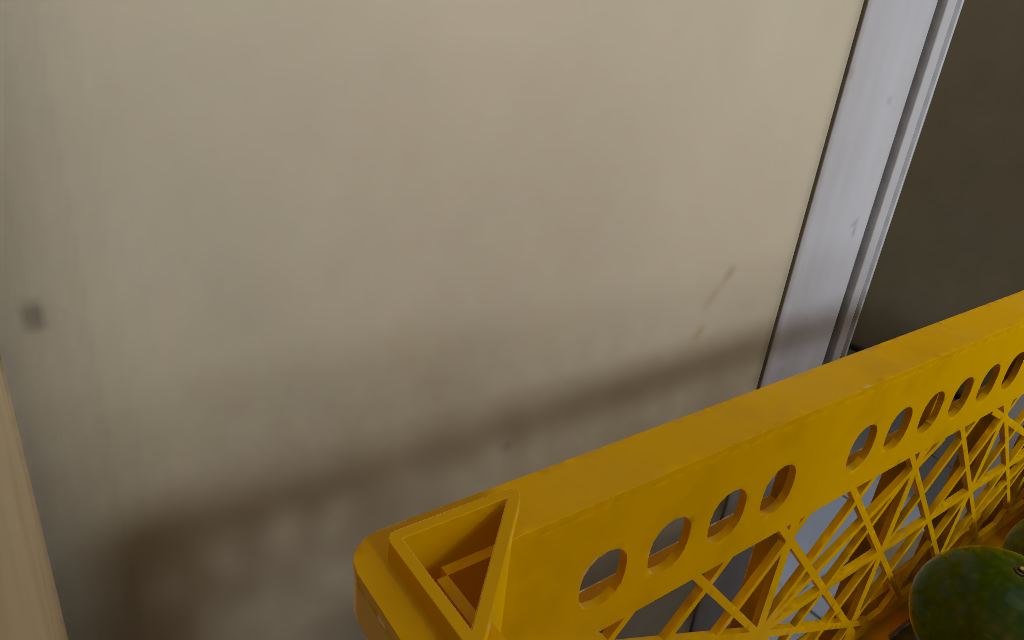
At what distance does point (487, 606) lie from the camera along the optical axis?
116mm

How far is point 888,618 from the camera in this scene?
320 mm

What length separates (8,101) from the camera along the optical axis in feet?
0.65

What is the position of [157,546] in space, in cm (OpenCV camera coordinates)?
(-13.7, 8.8, 28.0)

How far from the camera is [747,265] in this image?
438 mm

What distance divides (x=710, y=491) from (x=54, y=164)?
20.3cm

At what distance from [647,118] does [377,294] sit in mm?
152

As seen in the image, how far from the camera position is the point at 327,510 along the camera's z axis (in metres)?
0.32

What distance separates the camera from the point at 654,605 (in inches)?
21.67

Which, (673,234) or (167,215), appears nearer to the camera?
(167,215)

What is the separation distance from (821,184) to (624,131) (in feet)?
0.57

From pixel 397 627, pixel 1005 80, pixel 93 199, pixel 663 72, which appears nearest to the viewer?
pixel 397 627

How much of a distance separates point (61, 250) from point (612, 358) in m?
0.27

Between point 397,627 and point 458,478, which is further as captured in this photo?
point 458,478

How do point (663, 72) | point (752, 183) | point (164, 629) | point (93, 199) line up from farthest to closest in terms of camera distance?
1. point (752, 183)
2. point (663, 72)
3. point (164, 629)
4. point (93, 199)

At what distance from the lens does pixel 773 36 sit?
0.37 metres

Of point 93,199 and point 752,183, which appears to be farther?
point 752,183

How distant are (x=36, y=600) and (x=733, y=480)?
148 mm

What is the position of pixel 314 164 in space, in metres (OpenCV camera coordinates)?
(-0.069, -0.055, 0.255)

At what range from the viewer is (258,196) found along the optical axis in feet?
0.81

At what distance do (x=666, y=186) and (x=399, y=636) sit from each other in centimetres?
29.4

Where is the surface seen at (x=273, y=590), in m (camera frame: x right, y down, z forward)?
(-0.106, 0.121, 0.324)

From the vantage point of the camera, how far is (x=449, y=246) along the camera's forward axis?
0.995ft
